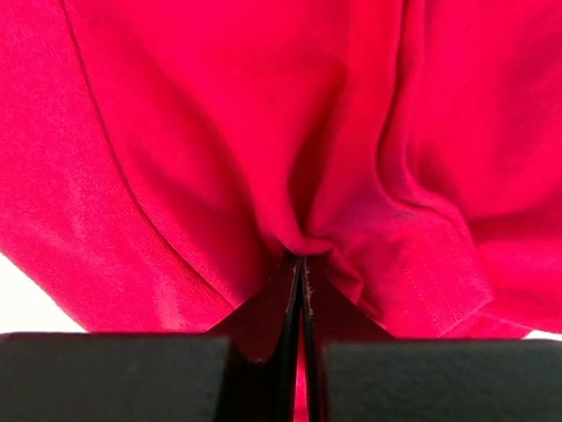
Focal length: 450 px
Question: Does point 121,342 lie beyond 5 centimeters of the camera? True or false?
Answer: false

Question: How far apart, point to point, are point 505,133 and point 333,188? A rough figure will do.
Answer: About 5 centimeters, straight-line.

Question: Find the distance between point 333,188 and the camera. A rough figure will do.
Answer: Roughly 12 centimeters.

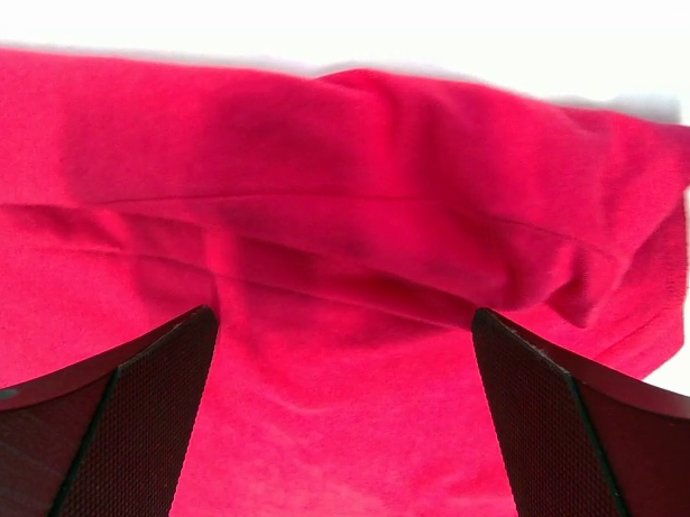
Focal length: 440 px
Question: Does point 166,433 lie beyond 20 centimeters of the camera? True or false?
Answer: false

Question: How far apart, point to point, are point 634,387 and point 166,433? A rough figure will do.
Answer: About 10 centimeters, straight-line.

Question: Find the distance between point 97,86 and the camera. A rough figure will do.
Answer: Roughly 11 centimeters.

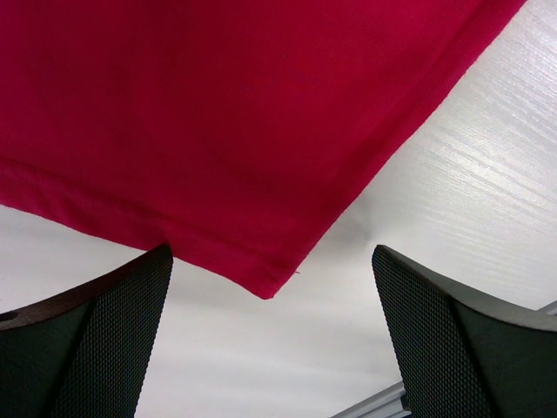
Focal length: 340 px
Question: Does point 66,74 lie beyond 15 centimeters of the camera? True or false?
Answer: false

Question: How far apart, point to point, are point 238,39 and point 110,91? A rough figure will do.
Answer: About 4 centimeters, straight-line.

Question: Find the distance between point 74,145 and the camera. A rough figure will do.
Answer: Roughly 11 centimeters.

